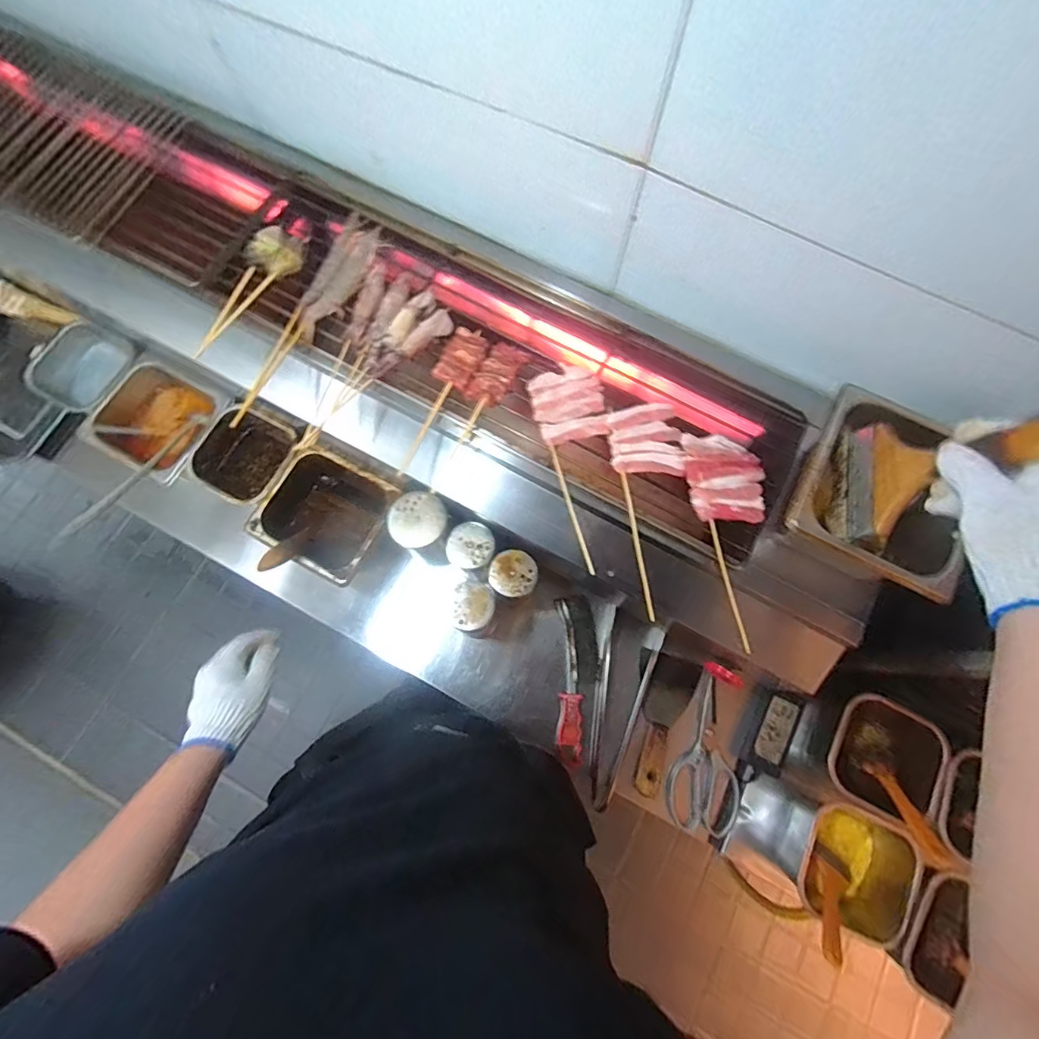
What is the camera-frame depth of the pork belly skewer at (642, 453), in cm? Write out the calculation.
Opposite edges: (619, 410), (655, 621)
Real size across the line of sight ≈ 24.1 cm
Size in the image = √((655 − 619)² + (621 − 410)²) = 214 px
Focal length ≈ 510 px
Distance from the camera = focal length × real size / size in the image = 510 × 24.1 / 214 = 57.4 cm
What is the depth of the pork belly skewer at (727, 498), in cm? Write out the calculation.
Opposite edges: (701, 436), (749, 655)
Real size across the line of sight ≈ 24.9 cm
Size in the image = √((749 − 701)² + (655 − 436)²) = 224 px
Distance from the camera = focal length × real size / size in the image = 510 × 24.9 / 224 = 56.7 cm
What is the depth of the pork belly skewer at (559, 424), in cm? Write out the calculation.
Opposite edges: (551, 371), (594, 575)
Real size across the line of sight ≈ 24.0 cm
Size in the image = √((594 − 551)² + (575 − 371)²) = 208 px
Distance from the camera = focal length × real size / size in the image = 510 × 24.0 / 208 = 58.8 cm
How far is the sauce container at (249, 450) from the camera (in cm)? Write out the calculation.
Opposite edges: (267, 411), (214, 491)
Real size across the line of sight ≈ 14.5 cm
Size in the image = √((267 − 214)² + (491 − 411)²) = 96 px
Distance from the camera = focal length × real size / size in the image = 510 × 14.5 / 96 = 77.0 cm
